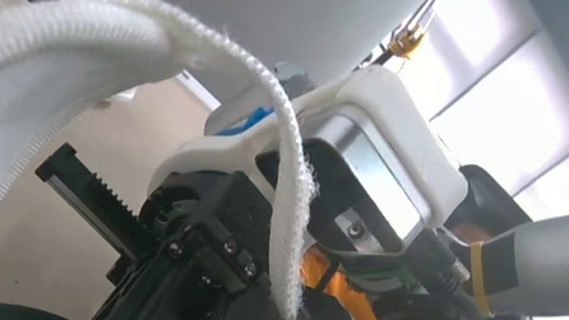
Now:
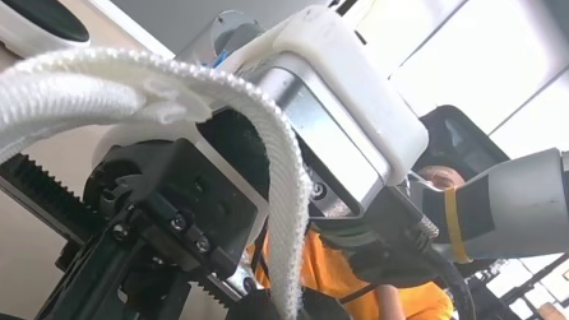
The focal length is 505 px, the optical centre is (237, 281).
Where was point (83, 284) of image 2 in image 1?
[139, 295]
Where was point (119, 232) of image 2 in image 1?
[174, 250]
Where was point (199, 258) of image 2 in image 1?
[245, 281]
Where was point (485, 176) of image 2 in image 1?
[511, 234]
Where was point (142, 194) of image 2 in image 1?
[200, 217]
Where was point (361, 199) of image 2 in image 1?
[404, 237]
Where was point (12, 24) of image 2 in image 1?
hidden
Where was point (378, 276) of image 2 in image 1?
out of view
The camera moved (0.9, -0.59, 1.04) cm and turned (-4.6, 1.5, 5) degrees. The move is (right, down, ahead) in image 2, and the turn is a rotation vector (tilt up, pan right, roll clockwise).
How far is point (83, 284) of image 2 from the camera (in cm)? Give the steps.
Match in image 1: (139, 295)
Lens distortion: small
With the camera's turn undone = (139, 295) rotated by (4.6, -1.5, -5) degrees = (125, 264)
Shift in x = 125 - 83 = 42 px
Pixels from centre = 125 - 237 = -112 px
Depth = (focal length × move right - pixels from centre × move ahead) / shift = (505 × 0.9 - (-112) × 1.04) / 42 = (454.5 - (-116.48)) / 42 = 570.98 / 42 = 13.6 cm
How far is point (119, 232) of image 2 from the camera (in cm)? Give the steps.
Match in image 1: (174, 250)
Lens distortion: small
With the camera's turn undone = (174, 250) rotated by (4.6, -1.5, -5) degrees = (156, 215)
Shift in x = 156 - 119 = 37 px
Pixels from centre = 156 - 237 = -81 px
Depth = (focal length × move right - pixels from centre × move ahead) / shift = (505 × 0.9 - (-81) × 1.04) / 37 = (454.5 - (-84.24)) / 37 = 538.74 / 37 = 14.6 cm
